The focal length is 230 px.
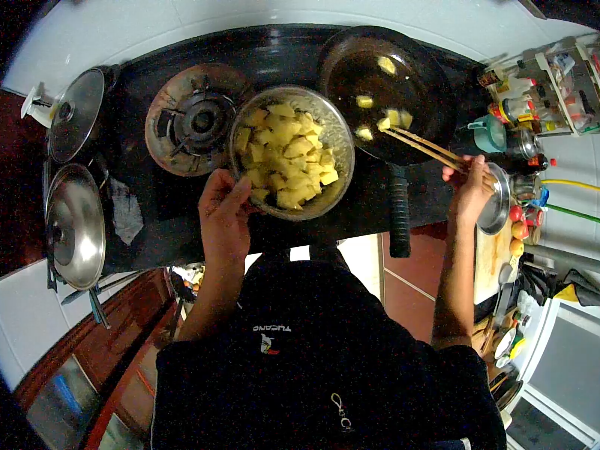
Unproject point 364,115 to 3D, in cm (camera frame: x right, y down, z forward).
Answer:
(13.1, -23.3, 43.4)

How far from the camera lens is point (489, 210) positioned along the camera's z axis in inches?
25.48

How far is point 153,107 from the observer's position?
1.264 feet

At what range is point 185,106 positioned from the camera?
43.2 cm

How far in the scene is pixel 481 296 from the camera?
66.6 centimetres

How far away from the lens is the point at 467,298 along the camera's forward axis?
0.931ft

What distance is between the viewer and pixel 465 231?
279mm

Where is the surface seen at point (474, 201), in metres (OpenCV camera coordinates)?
(0.254, -0.036, 0.265)

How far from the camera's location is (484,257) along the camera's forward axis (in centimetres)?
64.5

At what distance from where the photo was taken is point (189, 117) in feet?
1.434

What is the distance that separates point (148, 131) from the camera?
39.4 cm
